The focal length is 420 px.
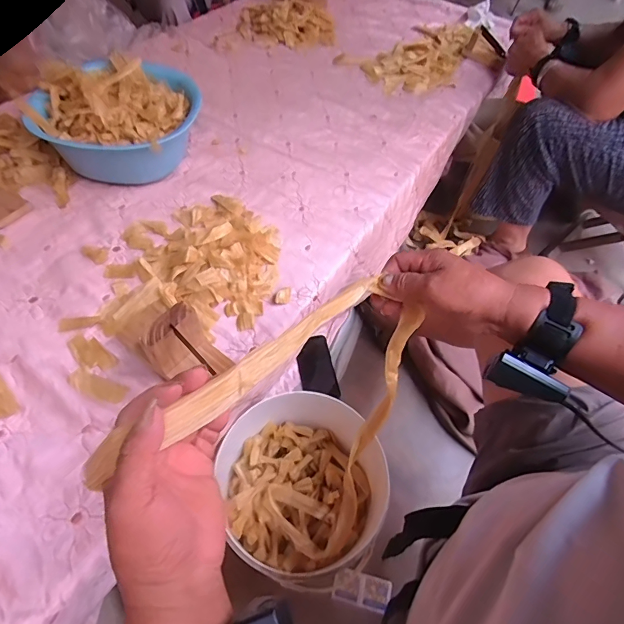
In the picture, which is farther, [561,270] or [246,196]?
[246,196]

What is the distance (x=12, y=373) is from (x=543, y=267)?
0.69 metres

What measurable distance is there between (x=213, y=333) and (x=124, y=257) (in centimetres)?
19.9

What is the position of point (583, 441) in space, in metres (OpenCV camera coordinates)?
(0.300, 0.143, 0.460)

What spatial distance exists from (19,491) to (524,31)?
1.23 meters

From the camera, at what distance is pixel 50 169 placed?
71.2 centimetres

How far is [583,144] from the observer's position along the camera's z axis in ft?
2.60

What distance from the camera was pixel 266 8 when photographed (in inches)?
44.09

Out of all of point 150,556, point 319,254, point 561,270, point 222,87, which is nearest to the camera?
point 150,556

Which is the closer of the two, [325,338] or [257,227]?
[257,227]

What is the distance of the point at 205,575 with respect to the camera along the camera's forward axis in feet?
0.88

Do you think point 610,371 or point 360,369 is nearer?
point 610,371

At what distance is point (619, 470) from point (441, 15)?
1.25 meters

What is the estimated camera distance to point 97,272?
0.61m

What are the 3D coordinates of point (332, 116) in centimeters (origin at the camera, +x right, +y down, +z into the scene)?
(4.4, -42.0, 89.8)

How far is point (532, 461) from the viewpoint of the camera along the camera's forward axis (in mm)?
468

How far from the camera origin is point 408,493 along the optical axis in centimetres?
79.7

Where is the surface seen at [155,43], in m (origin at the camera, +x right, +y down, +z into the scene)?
(-0.387, -0.663, 1.030)

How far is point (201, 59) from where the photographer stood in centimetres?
99.4

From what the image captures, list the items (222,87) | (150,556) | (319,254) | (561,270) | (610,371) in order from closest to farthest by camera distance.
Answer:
(150,556), (610,371), (561,270), (319,254), (222,87)

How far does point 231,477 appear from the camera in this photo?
2.295 ft

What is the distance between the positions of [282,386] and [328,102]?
0.64m

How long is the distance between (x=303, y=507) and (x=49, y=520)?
35.5 centimetres
